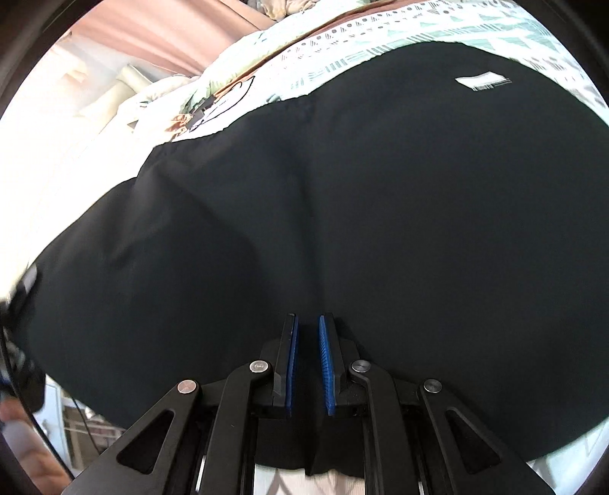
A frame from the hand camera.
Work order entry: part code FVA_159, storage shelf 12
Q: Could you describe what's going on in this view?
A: A dark gripper with two blue-lined fingers reaches in from the bottom of the view, in front of a large piece of black fabric. Behind the fabric is a white surface with a greenish pattern, and some pinkish cloth shows near the top left.
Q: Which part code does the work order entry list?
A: The work order entry lists part code FVA_159.
Q: How much distance separates the camera from pixel (212, 173)? Answer in a sentence.
A: In camera coordinates, pixel (212, 173) has a depth of 19.0 cm.
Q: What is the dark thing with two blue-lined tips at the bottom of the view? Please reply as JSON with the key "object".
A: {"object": "gripper"}
Q: How far away from the viewer does the point at (343, 198) sit? Answer in a sentence.
A: The camera sees the point at (343, 198) at a depth of 14.2 cm.
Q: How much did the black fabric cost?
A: I can't tell its price from the photo.
